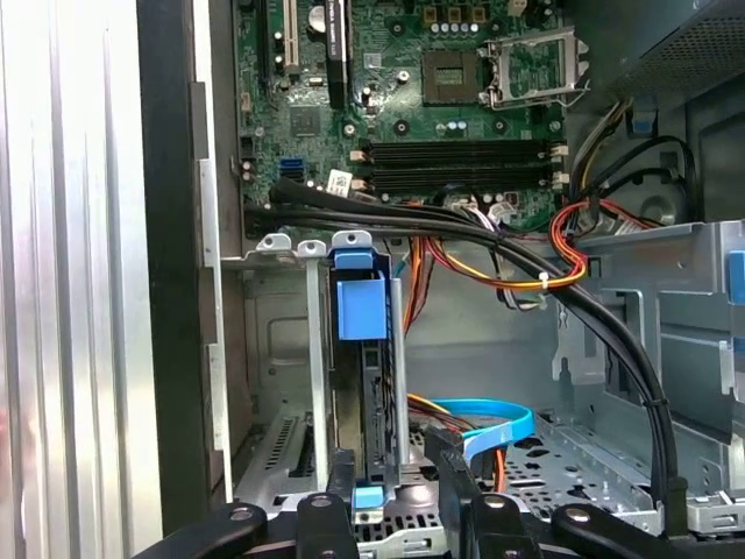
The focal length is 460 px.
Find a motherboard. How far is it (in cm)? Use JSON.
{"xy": [384, 99], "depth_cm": 34.5}
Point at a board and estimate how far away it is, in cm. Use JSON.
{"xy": [288, 119], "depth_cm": 34.1}
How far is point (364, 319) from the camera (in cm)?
20.5
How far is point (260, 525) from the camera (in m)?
0.098
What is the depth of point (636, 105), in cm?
35.1
